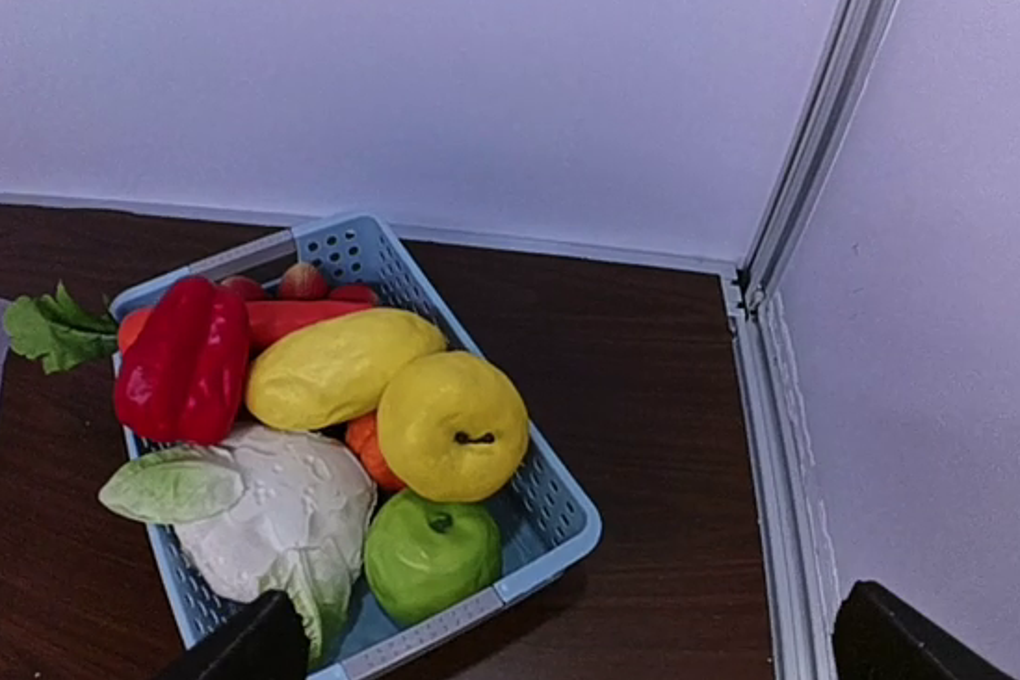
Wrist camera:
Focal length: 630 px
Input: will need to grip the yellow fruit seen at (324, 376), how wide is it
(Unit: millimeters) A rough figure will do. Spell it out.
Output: fifty-four millimetres
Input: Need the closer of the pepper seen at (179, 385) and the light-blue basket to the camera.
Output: the pepper
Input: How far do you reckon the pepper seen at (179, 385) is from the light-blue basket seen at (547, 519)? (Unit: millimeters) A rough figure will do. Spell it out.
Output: two hundred fourteen millimetres
